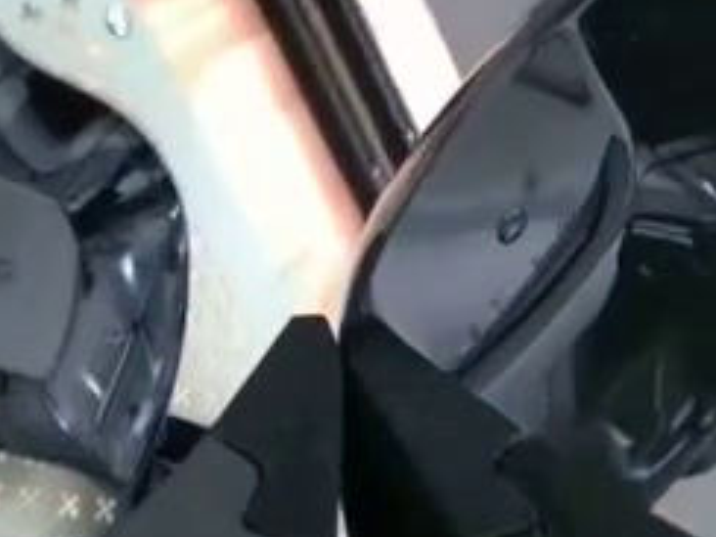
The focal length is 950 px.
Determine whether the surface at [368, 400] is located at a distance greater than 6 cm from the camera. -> yep
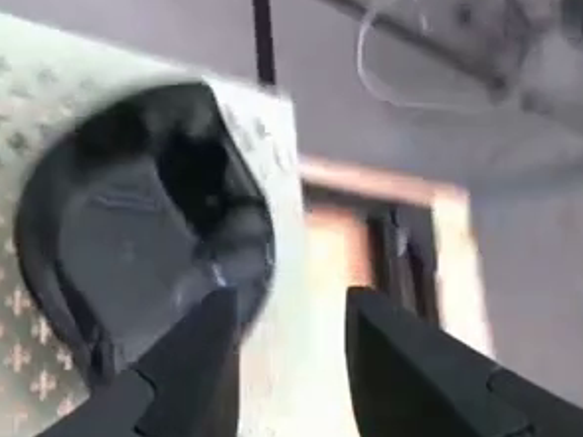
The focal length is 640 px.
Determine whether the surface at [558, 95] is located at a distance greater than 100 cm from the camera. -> yep
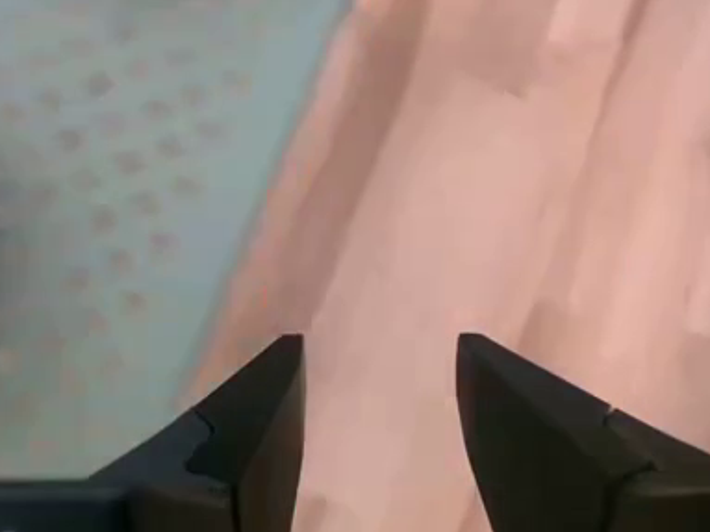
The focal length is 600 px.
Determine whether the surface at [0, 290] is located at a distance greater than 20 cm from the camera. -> nope
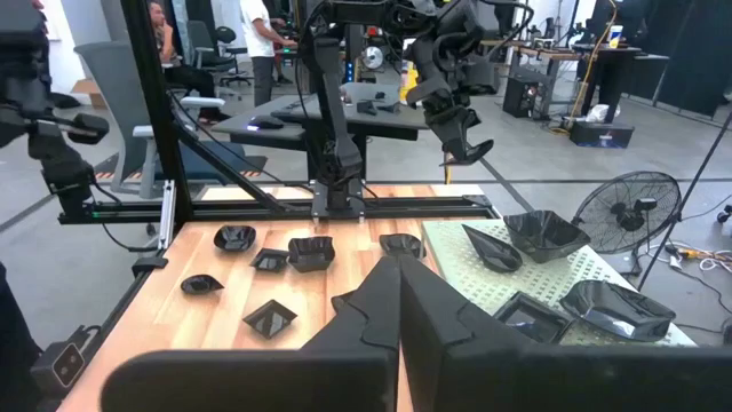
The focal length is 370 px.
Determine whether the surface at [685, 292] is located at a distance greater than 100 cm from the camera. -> yep
